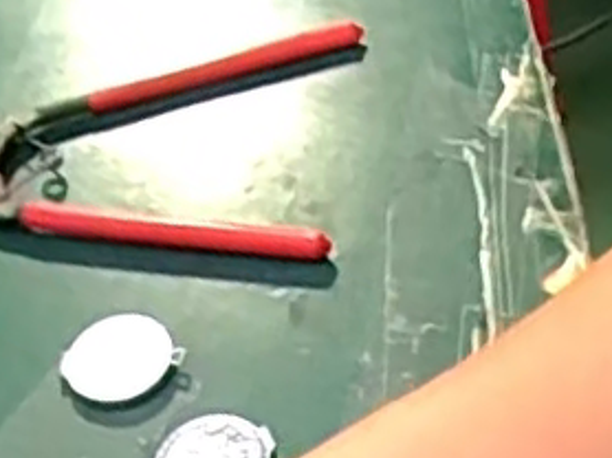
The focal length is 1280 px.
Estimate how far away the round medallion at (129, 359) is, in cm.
35.7
